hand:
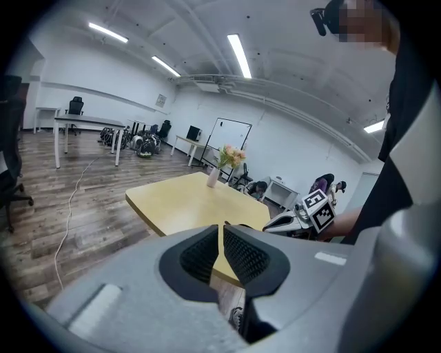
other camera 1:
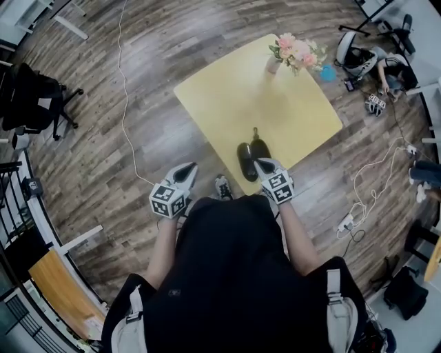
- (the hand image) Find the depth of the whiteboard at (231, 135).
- 8.7ft
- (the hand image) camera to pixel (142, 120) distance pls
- 12.0ft
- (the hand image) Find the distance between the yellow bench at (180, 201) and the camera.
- 1.4ft
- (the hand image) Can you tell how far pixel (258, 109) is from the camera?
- 10.3ft
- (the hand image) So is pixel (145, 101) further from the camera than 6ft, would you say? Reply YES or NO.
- YES
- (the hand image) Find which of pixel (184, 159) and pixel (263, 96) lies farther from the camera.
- Pixel (184, 159)
